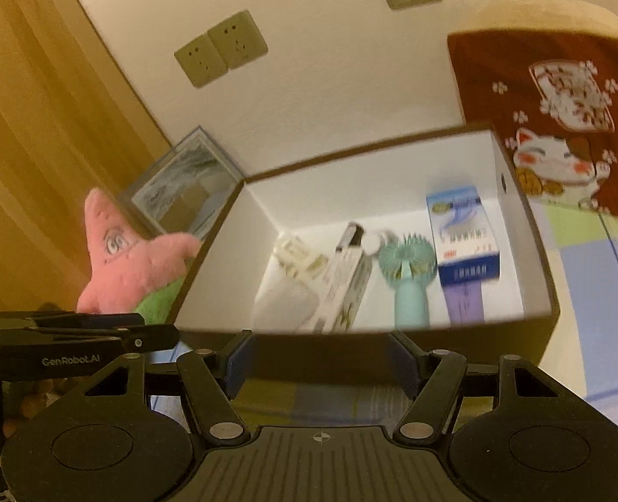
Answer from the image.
<question>How far is the point at (561, 137) from where the picture was taken in cm? Reply in plain English.</question>
<answer>Around 25.8 cm.</answer>
<question>How far is the point at (339, 277) from where the picture was taken in cm? Reply in plain English.</question>
<answer>Around 35.2 cm.</answer>
<question>How far is the point at (360, 336) from where the picture was taken in cm? Reply in plain English.</question>
<answer>Around 20.3 cm.</answer>
<question>How far is the point at (344, 380) from where the picture was taken in cm? Reply in plain English.</question>
<answer>Around 28.8 cm.</answer>
